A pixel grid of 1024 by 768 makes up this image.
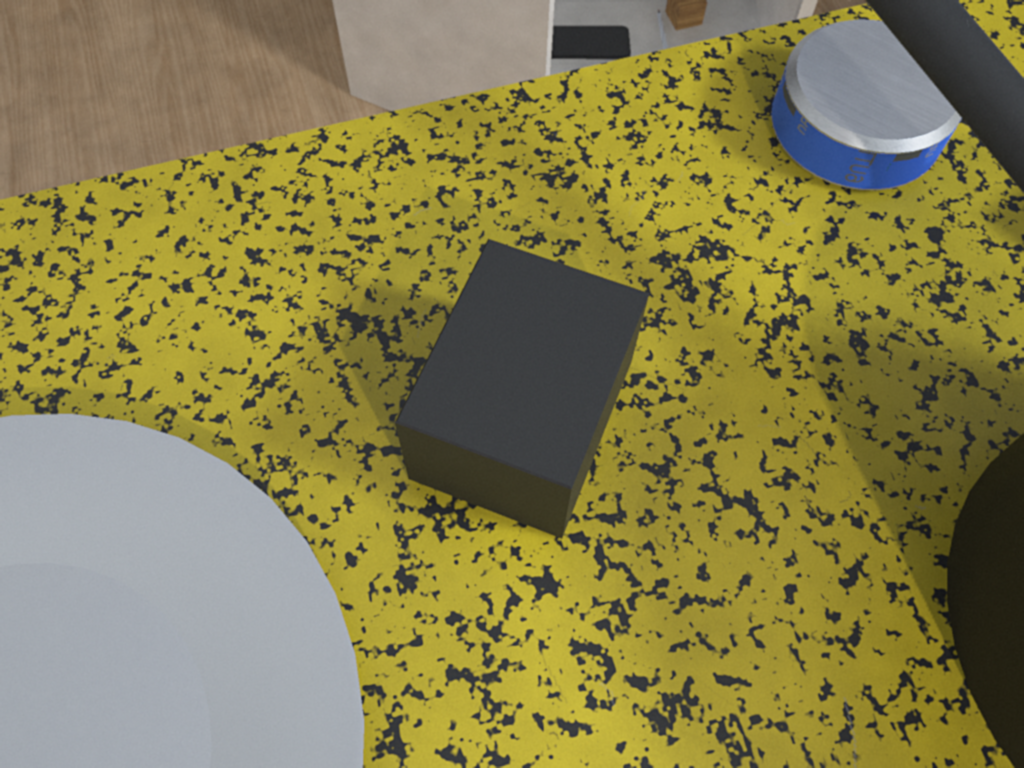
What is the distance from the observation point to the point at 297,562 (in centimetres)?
34.9

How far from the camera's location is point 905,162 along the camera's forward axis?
43.4 cm

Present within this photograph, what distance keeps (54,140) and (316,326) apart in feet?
4.186

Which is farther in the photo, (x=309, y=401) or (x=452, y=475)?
(x=309, y=401)

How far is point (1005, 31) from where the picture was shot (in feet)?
1.662

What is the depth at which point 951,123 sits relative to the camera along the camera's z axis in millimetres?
432

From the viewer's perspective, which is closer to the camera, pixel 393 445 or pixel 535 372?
pixel 535 372

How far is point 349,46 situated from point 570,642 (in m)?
1.252

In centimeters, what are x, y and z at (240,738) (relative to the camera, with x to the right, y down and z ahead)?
(-9.6, 12.6, 33.2)

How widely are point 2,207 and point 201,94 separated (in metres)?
1.165

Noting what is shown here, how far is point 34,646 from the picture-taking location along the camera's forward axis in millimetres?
349

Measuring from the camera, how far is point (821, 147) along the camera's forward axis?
0.439m

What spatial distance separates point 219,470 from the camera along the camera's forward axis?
0.364m

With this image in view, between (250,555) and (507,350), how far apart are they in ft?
0.408

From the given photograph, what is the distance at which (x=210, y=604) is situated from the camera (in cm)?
35.2

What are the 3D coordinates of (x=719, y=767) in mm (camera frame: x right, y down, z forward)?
(75, 138, 336)

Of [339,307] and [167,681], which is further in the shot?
[339,307]
